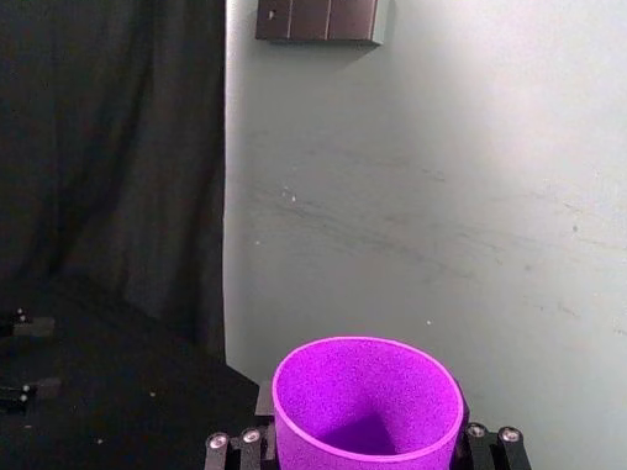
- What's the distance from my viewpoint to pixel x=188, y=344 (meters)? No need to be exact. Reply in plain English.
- Along the camera's viewing axis, pixel x=188, y=344 is 0.71 meters out.
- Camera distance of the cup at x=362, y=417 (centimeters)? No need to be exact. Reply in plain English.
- In this image, the depth of the cup at x=362, y=417 is roughly 15 centimeters.
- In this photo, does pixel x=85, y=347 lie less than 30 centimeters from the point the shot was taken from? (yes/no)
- No.
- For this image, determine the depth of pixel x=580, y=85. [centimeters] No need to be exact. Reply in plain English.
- From where the picture was taken, pixel x=580, y=85 is about 62 centimeters away.
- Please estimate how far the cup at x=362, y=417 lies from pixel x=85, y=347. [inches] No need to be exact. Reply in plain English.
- The 3D distance between the cup at x=362, y=417 and pixel x=85, y=347 comes to 25 inches.
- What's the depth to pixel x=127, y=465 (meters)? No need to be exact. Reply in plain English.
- The range from the camera to pixel x=127, y=465 is 0.49 meters.
